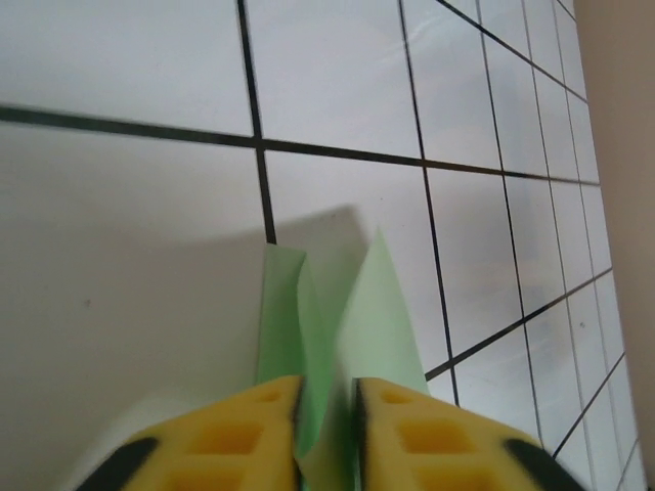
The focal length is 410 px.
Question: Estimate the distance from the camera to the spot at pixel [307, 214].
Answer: Approximately 143 mm

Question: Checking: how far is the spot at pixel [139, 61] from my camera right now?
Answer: Approximately 107 mm

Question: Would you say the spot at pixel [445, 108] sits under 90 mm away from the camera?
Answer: Nope

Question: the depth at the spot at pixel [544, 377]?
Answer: Approximately 286 mm

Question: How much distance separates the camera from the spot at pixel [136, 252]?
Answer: Approximately 101 mm

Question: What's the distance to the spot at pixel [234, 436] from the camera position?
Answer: Approximately 71 mm

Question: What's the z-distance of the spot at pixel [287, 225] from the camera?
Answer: Approximately 136 mm

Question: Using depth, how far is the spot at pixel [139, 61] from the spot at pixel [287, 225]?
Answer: Approximately 63 mm

